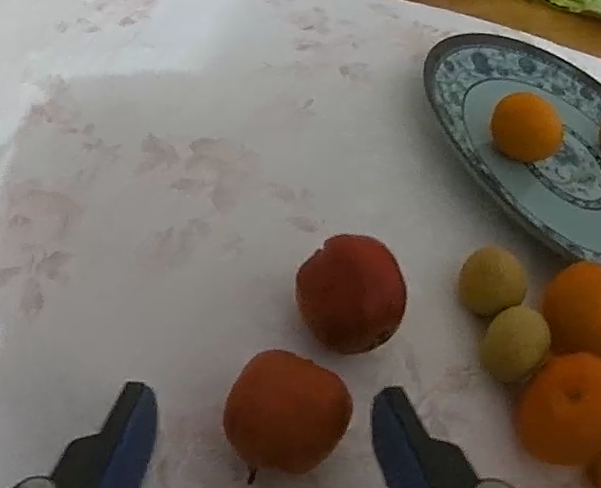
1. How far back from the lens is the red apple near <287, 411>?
10.8 cm
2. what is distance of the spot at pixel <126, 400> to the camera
9.9 cm
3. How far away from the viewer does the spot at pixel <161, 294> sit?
14.9 cm
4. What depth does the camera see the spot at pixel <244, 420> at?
11.0 cm
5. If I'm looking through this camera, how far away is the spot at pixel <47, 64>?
20.8 cm
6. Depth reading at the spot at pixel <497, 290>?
15.5 cm
